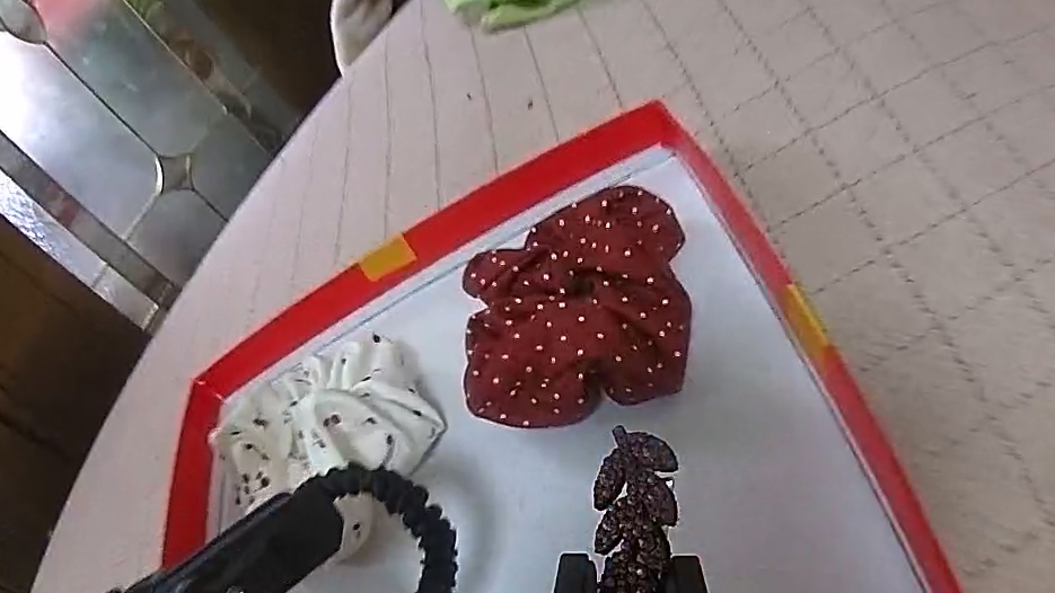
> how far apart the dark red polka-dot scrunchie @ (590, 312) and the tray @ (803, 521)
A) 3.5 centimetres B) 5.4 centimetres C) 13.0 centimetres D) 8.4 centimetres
D) 8.4 centimetres
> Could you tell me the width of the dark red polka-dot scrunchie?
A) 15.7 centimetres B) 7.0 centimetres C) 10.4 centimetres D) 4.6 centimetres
B) 7.0 centimetres
